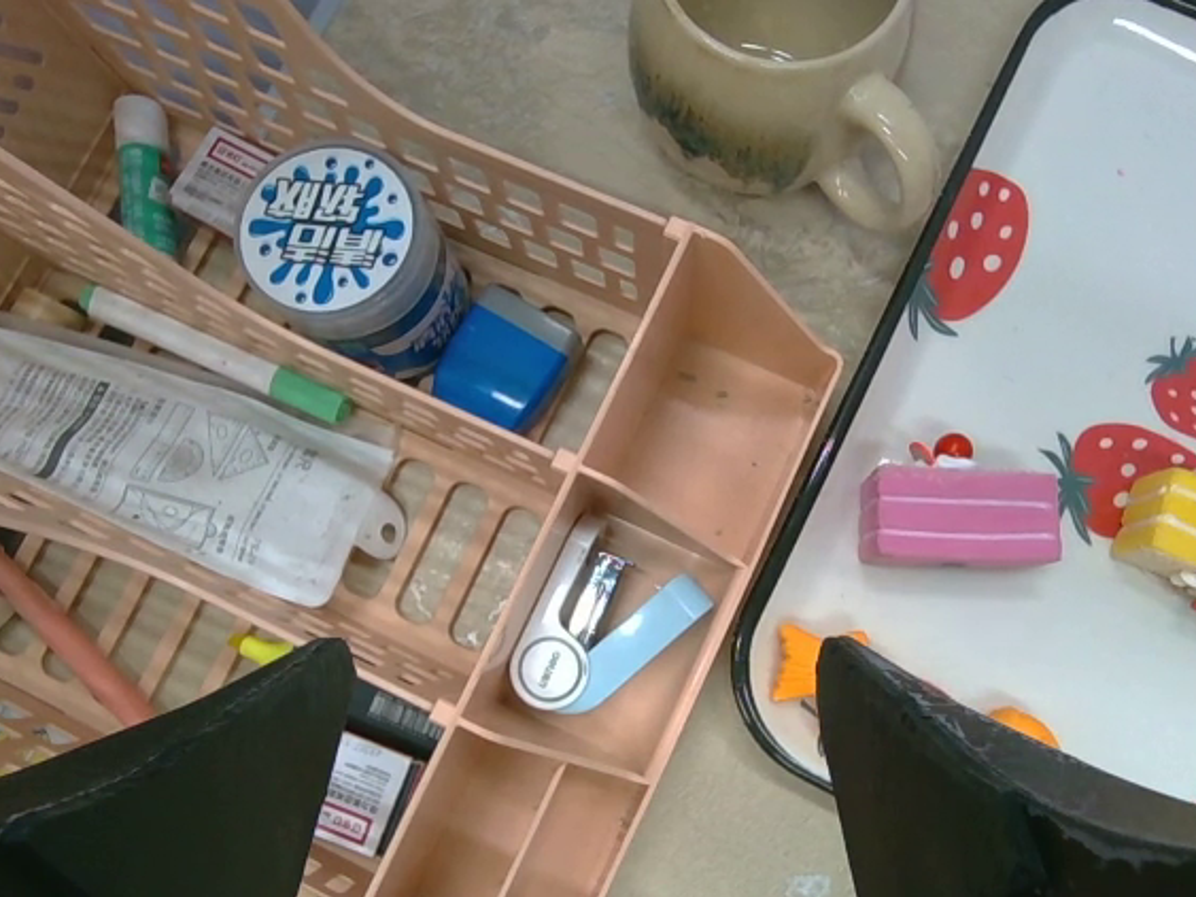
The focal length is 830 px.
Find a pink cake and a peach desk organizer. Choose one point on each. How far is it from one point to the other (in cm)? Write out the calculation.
Pink cake: pixel (925, 515), depth: about 29.4 cm
Peach desk organizer: pixel (468, 881), depth: about 29.9 cm
Gap in the image plane: about 21.1 cm
Depth gap = 29.9 - 29.4 = 0.5 cm
Straight-line distance = sqrt(gap in the image plane^2 + depth gap^2) = sqrt(21.1^2 + 0.5^2) = 21.1 cm
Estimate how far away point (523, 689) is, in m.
0.267
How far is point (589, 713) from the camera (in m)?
0.295
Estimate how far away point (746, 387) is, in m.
0.333
